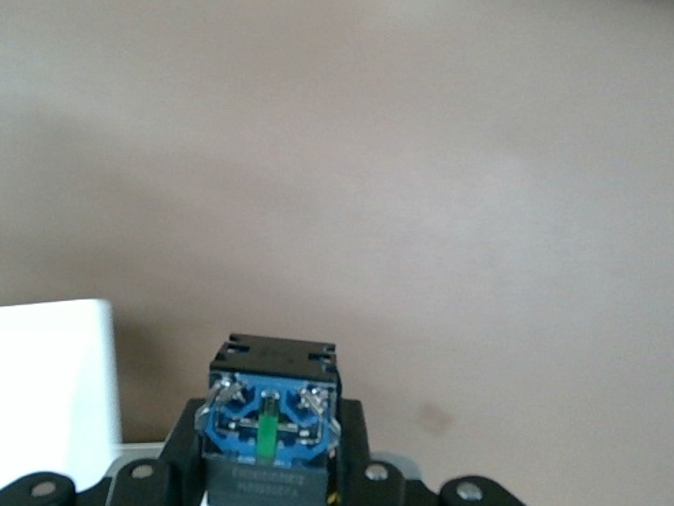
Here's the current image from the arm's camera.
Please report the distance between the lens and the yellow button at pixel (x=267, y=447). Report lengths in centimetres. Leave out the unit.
14.2
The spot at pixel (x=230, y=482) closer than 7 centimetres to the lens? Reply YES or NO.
NO
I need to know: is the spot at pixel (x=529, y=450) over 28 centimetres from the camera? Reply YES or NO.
YES
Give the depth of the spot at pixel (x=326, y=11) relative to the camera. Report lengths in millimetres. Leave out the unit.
506
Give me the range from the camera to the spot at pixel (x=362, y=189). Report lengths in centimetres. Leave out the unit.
50.2
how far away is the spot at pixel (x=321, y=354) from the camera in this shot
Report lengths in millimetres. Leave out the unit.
171
